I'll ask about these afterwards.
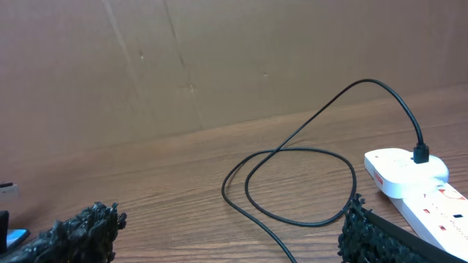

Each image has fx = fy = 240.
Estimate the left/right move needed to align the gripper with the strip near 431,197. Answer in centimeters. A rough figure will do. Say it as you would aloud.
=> twenty-two centimetres right
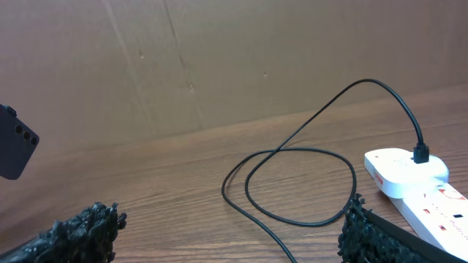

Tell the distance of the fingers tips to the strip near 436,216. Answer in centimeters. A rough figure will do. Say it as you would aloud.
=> twenty-seven centimetres
